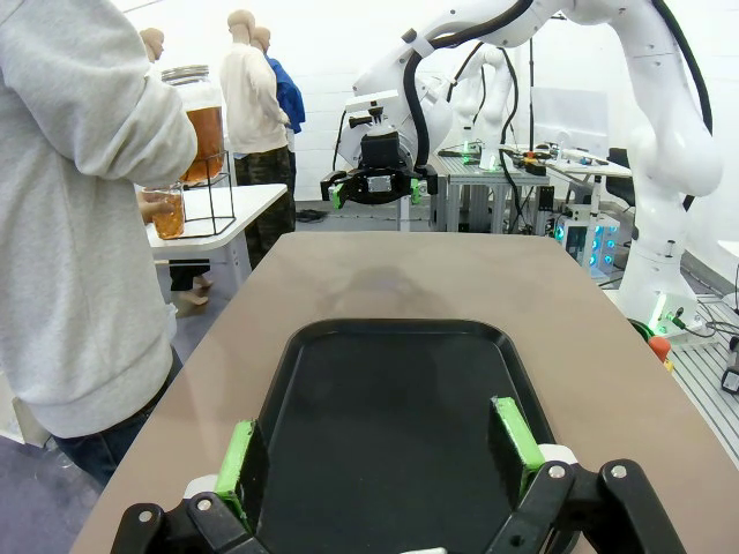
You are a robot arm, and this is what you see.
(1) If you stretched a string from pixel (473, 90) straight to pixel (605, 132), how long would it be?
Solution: Around 1.1 metres.
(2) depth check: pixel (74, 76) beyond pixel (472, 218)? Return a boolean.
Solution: false
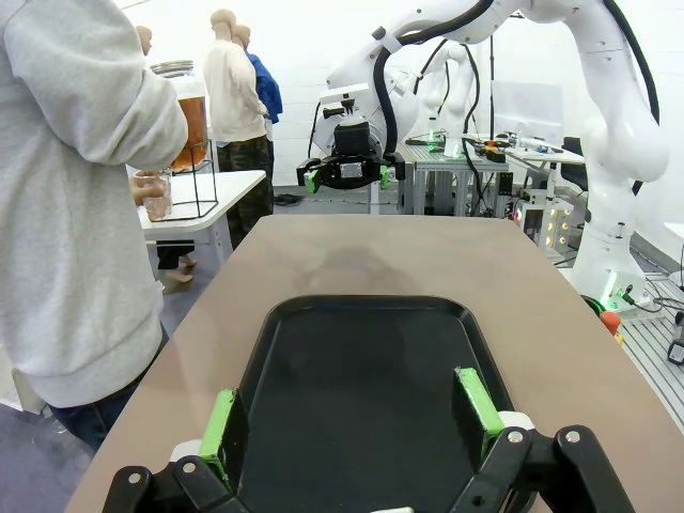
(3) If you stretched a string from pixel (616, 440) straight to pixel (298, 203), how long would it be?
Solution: Around 3.8 metres.
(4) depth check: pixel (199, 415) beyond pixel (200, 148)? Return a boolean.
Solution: false
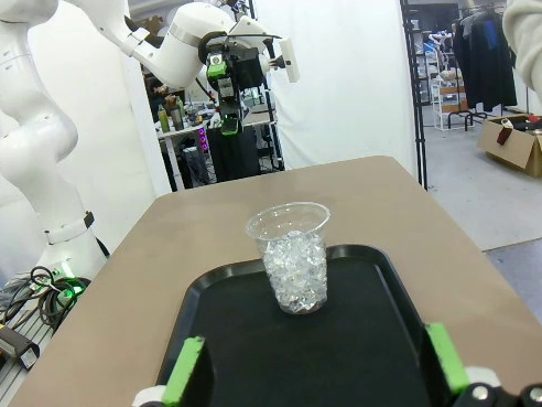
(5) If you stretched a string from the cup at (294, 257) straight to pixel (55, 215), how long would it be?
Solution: Around 0.6 metres.
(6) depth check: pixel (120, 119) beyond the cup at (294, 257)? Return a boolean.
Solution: true
